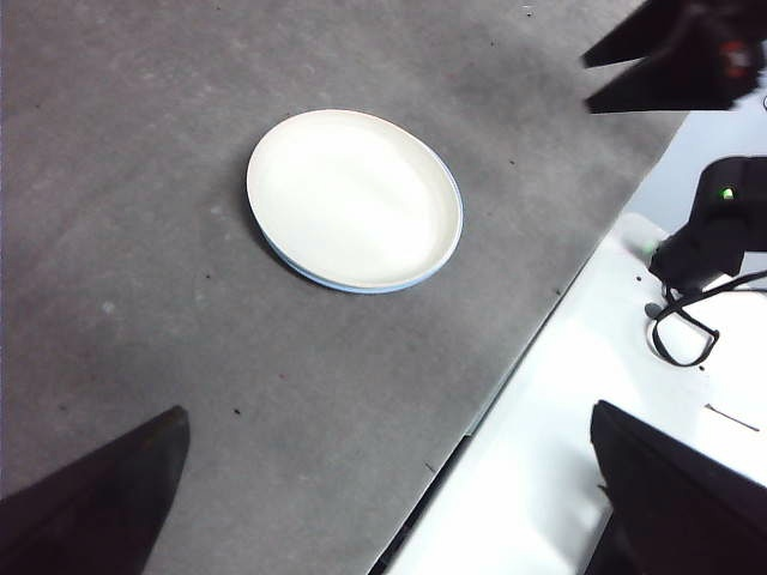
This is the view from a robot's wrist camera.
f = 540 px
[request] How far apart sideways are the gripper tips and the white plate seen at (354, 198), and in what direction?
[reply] 3.9 centimetres to the left, more or less.
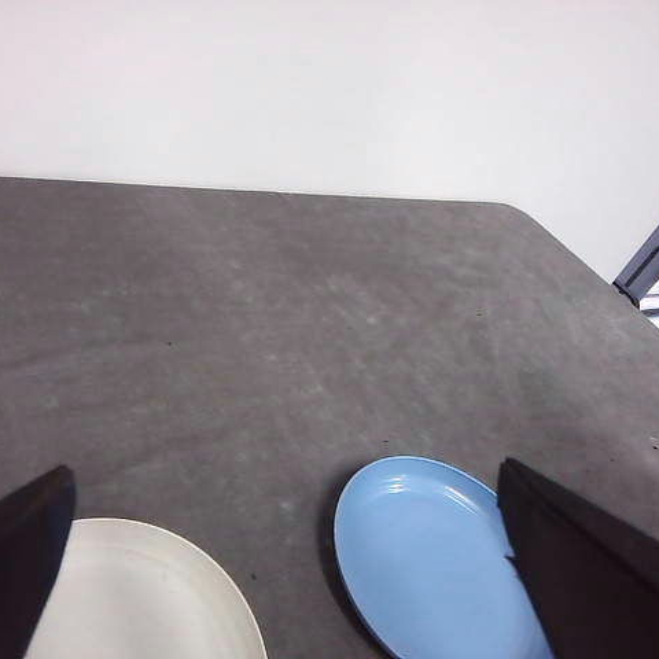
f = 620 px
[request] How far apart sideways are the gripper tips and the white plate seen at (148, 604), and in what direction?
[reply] 9.5 centimetres to the left, more or less.
